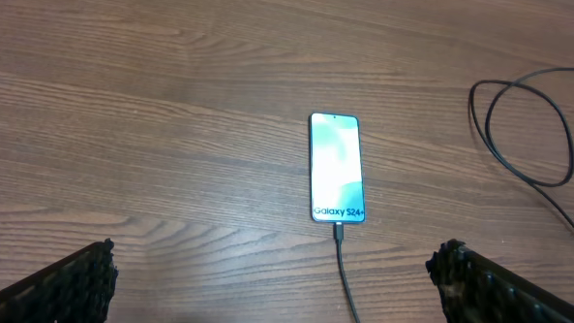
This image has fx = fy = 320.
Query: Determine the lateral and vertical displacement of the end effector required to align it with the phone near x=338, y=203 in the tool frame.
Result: 101 millimetres to the right; 184 millimetres down
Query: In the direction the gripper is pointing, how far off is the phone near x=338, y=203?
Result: 285 millimetres
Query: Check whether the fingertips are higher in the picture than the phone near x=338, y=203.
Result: no
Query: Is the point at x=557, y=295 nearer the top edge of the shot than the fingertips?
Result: no
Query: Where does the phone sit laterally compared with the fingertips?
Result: 101 millimetres to the right
